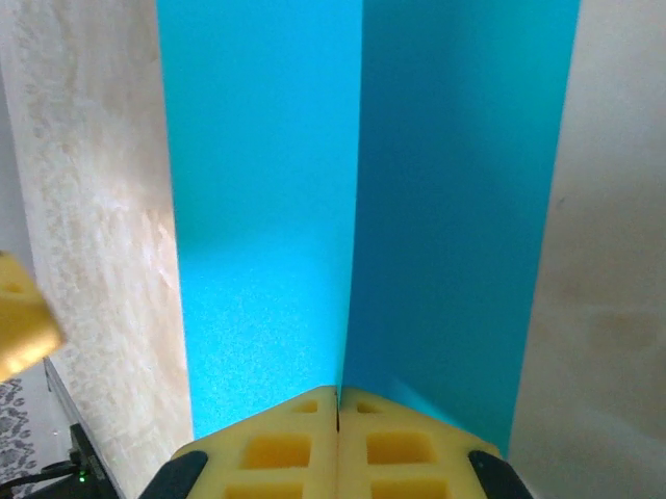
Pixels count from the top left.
How far away does the spot at (75, 343) sit from the point where this was shot? Use cm. Return JSON. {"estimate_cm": 43.0}
how far is it the spot at (75, 343) to the spot at (444, 46)
Use cm. Return JSON. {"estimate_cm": 48.0}
How much distance separates the camera from the spot at (536, 160)? Use cm. Return JSON. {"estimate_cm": 7.1}
